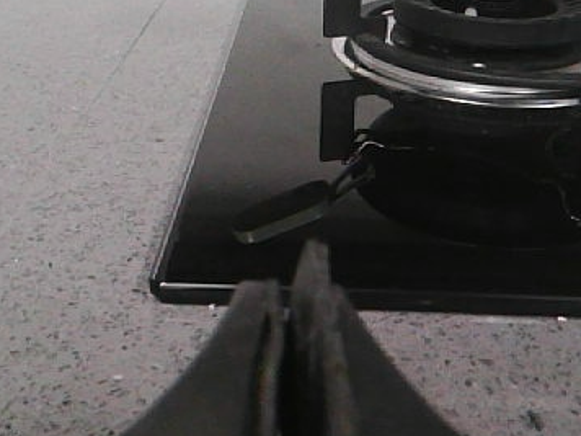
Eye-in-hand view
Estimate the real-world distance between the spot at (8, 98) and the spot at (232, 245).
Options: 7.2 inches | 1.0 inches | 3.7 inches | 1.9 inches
7.2 inches

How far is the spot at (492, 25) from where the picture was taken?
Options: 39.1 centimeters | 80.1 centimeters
39.1 centimeters

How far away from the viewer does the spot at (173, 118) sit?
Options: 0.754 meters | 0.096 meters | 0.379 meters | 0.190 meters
0.379 meters

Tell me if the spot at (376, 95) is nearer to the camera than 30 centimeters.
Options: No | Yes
No

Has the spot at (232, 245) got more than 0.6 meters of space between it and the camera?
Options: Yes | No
No

